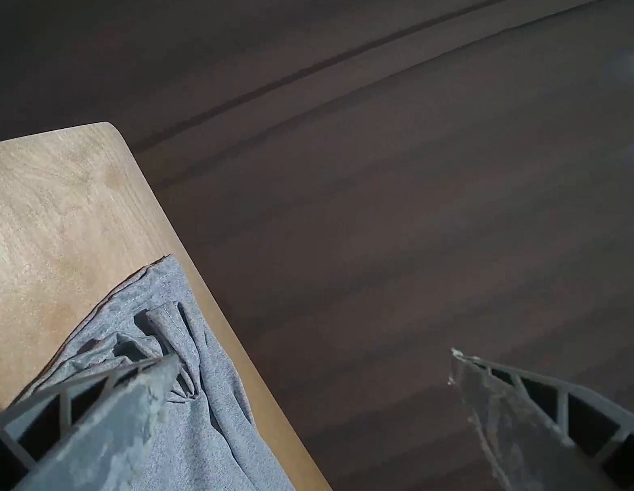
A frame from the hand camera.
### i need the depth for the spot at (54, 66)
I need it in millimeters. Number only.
748

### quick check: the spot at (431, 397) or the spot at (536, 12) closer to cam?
spot at (536, 12)

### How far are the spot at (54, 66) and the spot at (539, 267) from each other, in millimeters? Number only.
1268

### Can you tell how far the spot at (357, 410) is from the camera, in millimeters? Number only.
1128

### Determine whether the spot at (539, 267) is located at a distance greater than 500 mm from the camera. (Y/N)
Y

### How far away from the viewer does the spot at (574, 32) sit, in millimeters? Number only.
838

